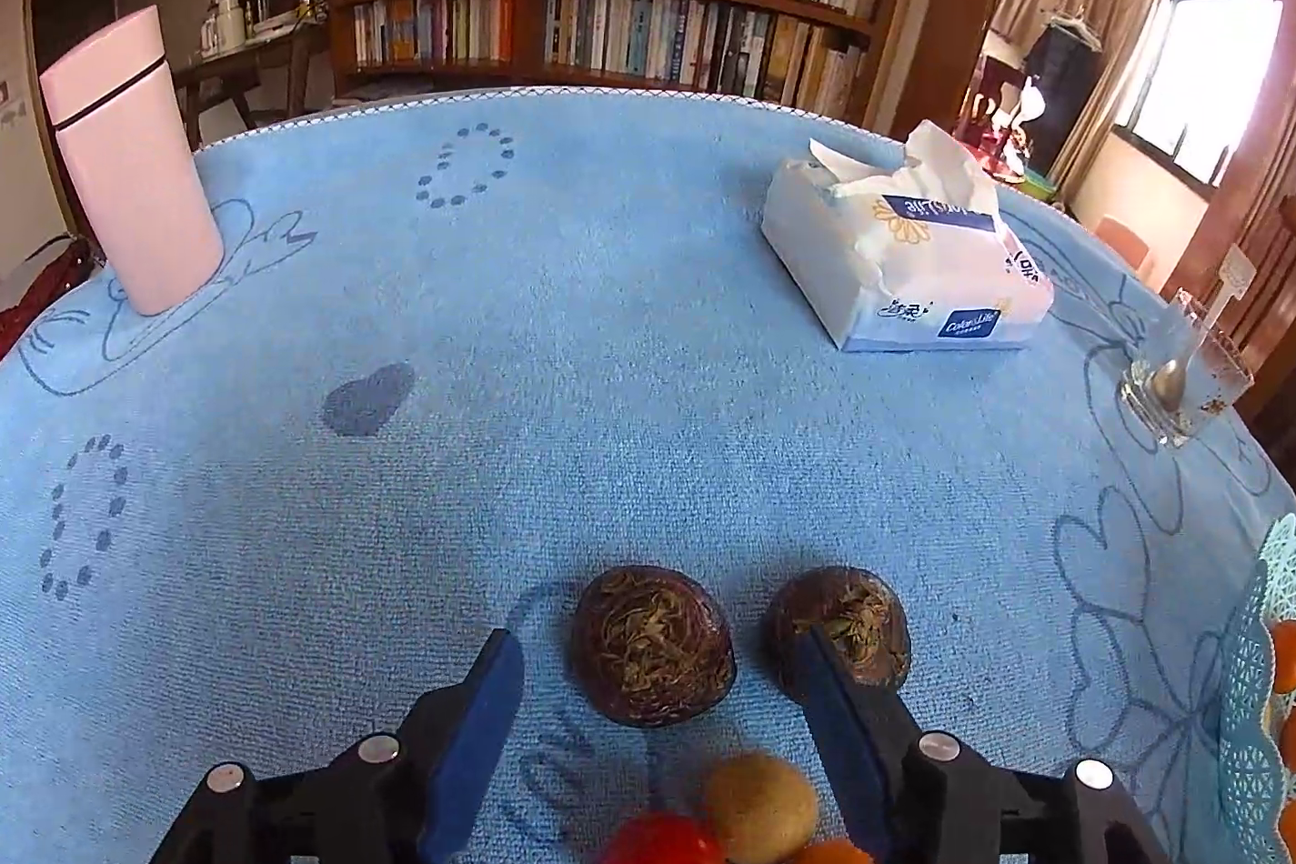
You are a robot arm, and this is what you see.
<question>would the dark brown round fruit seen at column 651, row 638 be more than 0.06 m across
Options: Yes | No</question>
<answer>No</answer>
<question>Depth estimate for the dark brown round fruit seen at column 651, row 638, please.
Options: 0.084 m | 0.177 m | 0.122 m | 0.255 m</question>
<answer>0.122 m</answer>
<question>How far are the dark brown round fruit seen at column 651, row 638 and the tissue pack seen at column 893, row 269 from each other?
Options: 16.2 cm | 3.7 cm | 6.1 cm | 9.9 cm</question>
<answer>16.2 cm</answer>
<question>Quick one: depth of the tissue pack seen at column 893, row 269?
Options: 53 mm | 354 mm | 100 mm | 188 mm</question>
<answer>188 mm</answer>
